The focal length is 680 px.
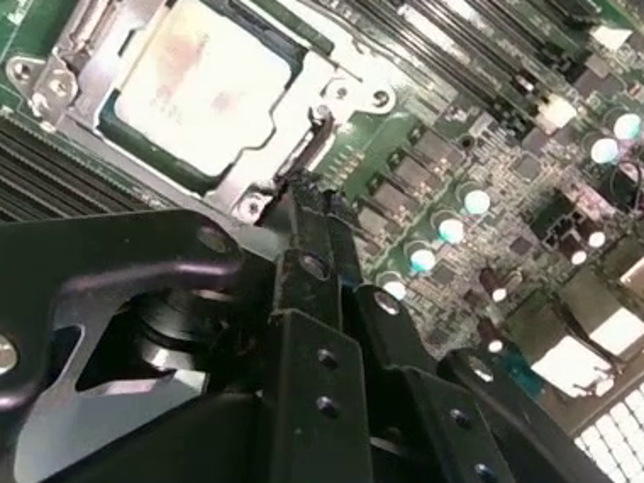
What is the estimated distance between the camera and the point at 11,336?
0.229 ft

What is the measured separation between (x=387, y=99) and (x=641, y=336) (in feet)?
0.368

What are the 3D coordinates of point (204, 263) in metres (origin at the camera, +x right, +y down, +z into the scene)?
(-0.018, 0.003, 0.104)

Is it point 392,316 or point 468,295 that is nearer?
point 392,316

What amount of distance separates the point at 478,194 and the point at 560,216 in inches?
1.13

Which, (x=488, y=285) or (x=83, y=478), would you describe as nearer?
(x=83, y=478)

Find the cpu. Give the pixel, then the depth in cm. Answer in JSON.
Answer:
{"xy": [195, 82], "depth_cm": 19.4}

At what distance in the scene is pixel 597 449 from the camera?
22.2 centimetres

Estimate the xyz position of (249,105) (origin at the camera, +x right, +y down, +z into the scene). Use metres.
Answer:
(-0.022, -0.040, 0.200)

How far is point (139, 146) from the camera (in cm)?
20.5

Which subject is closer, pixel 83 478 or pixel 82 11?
pixel 83 478

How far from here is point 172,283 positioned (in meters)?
0.100

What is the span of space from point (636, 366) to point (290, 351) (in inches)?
6.88

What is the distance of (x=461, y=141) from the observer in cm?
21.9

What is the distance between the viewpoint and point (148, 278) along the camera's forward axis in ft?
0.312

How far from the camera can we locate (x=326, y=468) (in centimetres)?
7.2

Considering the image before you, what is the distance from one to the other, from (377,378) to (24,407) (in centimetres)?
5.6

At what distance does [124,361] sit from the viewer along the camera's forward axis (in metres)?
0.104
